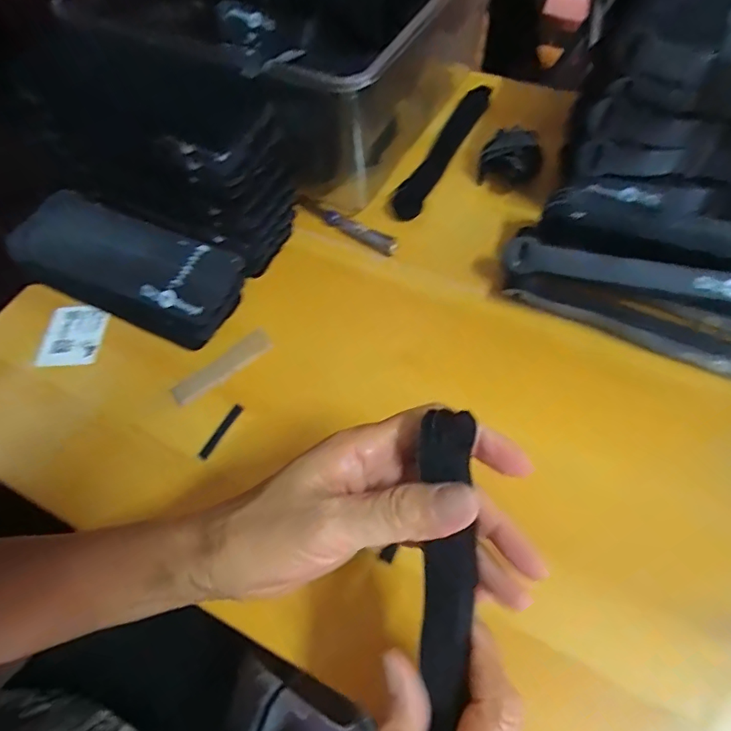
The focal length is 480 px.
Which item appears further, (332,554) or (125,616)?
(125,616)

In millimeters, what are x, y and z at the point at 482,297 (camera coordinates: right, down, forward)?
(98, -57, 403)

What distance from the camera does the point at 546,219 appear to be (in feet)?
1.299

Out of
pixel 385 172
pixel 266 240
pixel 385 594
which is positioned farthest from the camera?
pixel 385 172

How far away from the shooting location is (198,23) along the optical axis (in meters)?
0.541

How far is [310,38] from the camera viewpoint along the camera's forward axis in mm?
489

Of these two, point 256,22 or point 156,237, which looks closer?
point 156,237

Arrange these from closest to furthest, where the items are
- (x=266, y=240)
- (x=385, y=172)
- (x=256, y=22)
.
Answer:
(x=266, y=240) < (x=385, y=172) < (x=256, y=22)

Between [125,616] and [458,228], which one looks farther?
[458,228]

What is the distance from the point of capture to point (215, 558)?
0.640ft

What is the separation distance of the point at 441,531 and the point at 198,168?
1.051 ft

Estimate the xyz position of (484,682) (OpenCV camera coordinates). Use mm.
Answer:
(47, 127, 193)

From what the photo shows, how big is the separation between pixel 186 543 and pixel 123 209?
35.5 centimetres

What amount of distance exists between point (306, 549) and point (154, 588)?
81 mm

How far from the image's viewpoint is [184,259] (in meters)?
0.401

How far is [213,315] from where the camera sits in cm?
38.3

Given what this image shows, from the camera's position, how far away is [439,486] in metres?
0.185

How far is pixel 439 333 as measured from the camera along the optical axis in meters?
0.408

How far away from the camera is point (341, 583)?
0.301 metres

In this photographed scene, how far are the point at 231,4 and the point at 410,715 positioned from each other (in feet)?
2.106

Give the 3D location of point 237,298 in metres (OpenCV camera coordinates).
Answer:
(-0.105, -0.055, 0.396)

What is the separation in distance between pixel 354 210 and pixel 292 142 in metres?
0.084

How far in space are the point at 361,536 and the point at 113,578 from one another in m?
0.120
